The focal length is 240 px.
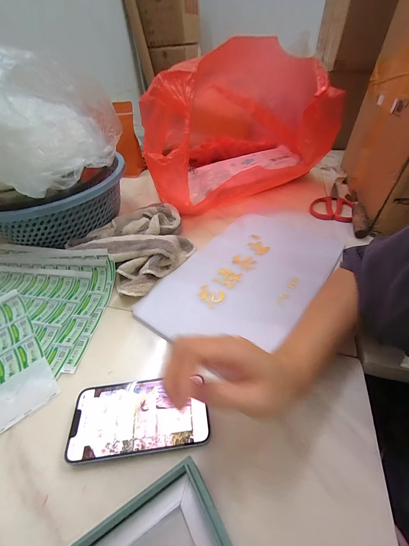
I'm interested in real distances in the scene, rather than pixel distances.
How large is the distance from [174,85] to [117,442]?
53.0cm

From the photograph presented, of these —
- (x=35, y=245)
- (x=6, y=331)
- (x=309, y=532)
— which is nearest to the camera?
(x=309, y=532)

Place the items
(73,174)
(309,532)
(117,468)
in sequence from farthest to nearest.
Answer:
(73,174)
(117,468)
(309,532)

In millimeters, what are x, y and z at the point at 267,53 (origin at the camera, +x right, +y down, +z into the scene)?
(134, -470, 506)

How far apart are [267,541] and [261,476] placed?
0.135 ft

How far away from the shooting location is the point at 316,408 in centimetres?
26.0

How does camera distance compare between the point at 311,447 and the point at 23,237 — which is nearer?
the point at 311,447

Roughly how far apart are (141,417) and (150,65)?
8.116ft

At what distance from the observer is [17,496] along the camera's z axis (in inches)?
8.81

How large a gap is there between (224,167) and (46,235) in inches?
18.41

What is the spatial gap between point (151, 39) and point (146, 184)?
2.069m

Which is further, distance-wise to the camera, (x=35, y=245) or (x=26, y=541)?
(x=35, y=245)

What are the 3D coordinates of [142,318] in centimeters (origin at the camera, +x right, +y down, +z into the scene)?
(-9.1, 6.6, 34.7)

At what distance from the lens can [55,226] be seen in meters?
0.421

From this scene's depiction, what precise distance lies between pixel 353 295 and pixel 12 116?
48.3 centimetres

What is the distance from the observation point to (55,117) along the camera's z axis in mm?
387

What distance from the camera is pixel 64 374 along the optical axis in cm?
29.7

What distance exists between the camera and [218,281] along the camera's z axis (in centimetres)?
39.6

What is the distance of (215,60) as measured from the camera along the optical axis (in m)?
0.544

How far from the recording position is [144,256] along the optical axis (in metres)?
0.406

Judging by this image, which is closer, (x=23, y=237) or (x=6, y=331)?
(x=6, y=331)

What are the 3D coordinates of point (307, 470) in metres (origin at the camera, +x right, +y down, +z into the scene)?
(0.098, 0.188, 0.226)

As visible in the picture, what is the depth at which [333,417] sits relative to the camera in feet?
0.834
